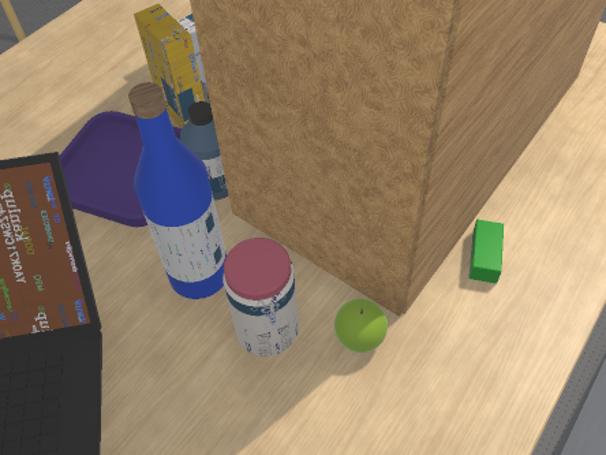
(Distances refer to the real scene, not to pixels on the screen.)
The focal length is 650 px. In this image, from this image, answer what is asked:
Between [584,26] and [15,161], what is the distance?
724 mm

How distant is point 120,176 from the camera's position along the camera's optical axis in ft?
2.99

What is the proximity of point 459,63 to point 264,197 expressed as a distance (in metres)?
0.35

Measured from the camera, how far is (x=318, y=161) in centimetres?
65.2

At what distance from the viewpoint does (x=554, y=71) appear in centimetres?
82.1

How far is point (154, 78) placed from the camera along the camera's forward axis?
944 millimetres

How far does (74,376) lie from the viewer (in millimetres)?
729

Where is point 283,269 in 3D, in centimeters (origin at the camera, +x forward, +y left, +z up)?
(64.8, 2.0, -4.2)

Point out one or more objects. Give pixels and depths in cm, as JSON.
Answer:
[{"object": "box", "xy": [171, 60], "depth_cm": 84.3}, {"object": "block", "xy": [486, 252], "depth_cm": 78.6}, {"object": "jar", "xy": [261, 295], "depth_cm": 63.8}, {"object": "bottle", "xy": [176, 200], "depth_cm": 64.3}]

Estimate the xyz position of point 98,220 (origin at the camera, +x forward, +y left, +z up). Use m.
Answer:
(0.871, 0.275, 0.009)

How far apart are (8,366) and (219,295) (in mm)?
248

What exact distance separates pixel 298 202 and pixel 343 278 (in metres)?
0.12

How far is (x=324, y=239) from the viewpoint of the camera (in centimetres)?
75.9

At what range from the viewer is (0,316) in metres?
0.74

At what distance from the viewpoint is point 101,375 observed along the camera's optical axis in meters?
0.74
